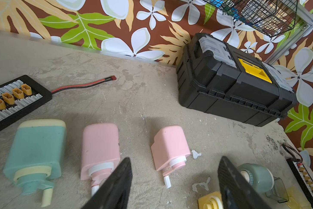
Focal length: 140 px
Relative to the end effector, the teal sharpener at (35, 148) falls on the left.
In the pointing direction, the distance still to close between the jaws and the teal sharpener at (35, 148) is 7.2 cm.
